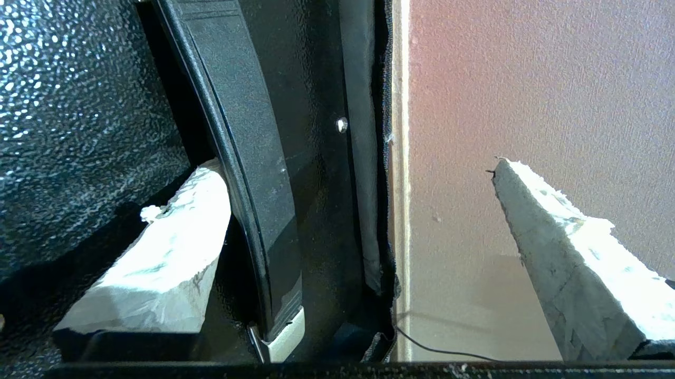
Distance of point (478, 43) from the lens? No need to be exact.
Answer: I'd estimate 34 cm.
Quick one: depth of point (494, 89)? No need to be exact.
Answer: The depth is 35 cm.
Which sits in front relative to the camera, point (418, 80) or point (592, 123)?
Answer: It's point (592, 123).
